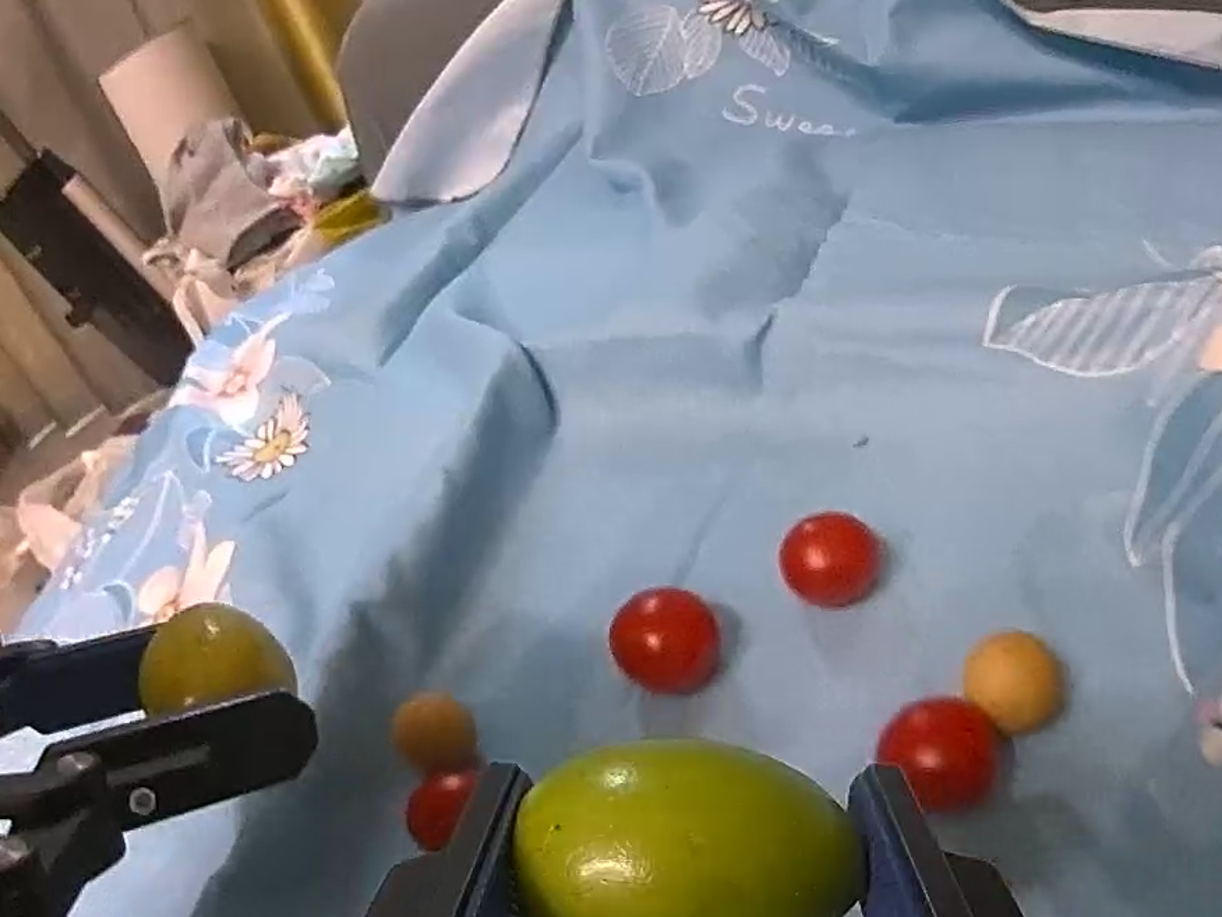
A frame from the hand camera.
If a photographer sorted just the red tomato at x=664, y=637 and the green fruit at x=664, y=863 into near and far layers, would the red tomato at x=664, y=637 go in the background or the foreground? The background.
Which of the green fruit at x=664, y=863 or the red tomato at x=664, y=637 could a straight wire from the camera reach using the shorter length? The green fruit.
